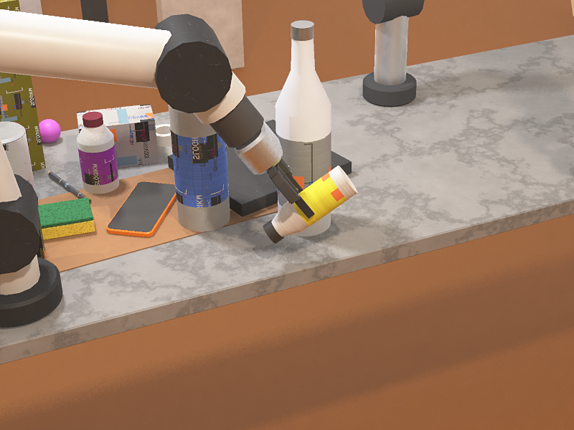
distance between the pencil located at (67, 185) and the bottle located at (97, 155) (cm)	8
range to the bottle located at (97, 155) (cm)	148
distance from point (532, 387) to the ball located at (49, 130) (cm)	111
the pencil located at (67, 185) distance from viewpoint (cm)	152
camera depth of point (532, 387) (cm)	204
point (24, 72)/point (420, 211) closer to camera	point (24, 72)
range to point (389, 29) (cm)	171
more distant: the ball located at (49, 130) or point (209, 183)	ball located at (49, 130)
